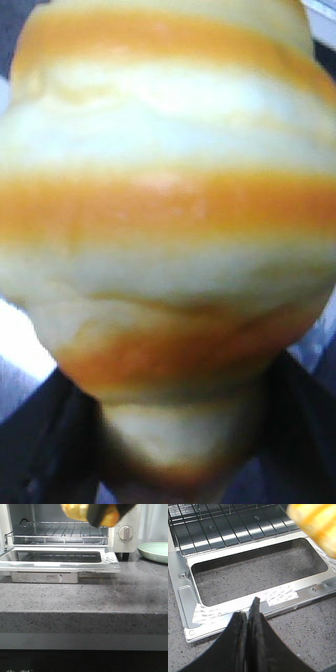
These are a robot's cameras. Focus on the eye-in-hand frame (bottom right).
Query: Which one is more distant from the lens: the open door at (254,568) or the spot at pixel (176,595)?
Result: the open door at (254,568)
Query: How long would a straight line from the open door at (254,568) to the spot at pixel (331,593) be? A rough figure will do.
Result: around 0.14m
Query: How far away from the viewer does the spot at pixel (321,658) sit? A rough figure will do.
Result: around 0.33m
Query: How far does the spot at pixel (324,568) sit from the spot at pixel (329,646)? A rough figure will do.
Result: around 0.14m
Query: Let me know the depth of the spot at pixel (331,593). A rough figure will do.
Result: around 0.36m
